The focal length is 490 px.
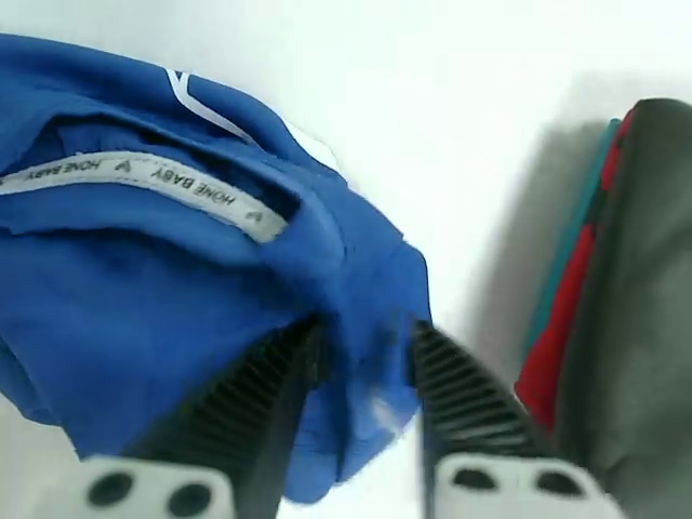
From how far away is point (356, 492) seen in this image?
21.0 cm

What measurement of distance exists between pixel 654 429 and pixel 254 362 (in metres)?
0.126

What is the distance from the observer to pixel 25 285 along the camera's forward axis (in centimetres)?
14.1

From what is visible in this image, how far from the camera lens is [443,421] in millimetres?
92

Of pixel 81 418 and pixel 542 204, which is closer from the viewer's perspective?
pixel 81 418

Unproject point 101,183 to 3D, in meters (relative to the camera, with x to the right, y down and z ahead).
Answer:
(-0.074, -0.022, 0.141)

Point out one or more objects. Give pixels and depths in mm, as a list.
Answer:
- blue shirt (163,249): 146 mm

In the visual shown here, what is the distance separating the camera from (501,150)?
201 mm

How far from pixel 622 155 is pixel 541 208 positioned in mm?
37

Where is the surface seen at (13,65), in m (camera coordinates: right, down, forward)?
(-0.115, -0.065, 0.162)

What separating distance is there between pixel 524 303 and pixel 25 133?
0.624 feet

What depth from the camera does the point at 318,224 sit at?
13.3 cm

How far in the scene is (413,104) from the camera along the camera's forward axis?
196mm

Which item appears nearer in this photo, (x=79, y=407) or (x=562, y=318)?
(x=79, y=407)

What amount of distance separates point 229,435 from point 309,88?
0.470ft

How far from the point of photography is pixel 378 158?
0.197 metres

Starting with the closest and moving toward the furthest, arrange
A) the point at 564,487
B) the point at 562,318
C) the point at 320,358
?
1. the point at 564,487
2. the point at 320,358
3. the point at 562,318

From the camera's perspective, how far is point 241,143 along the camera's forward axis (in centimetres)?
16.3
